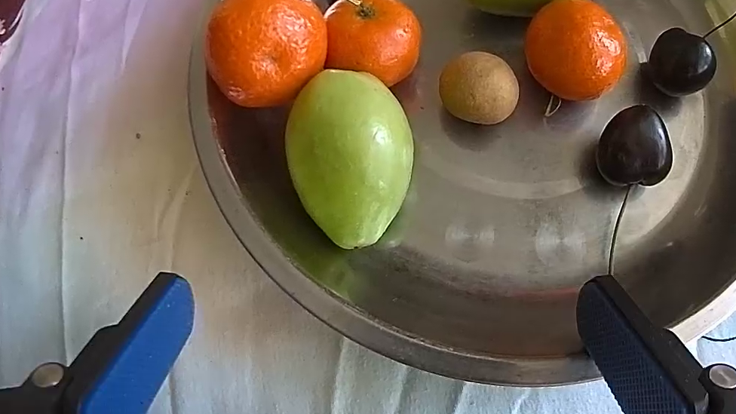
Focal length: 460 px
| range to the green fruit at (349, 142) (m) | 0.131 |
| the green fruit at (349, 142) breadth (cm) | 3.8 |
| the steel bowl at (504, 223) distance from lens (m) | 0.151 |
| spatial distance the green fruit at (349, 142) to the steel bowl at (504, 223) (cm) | 6.1 |
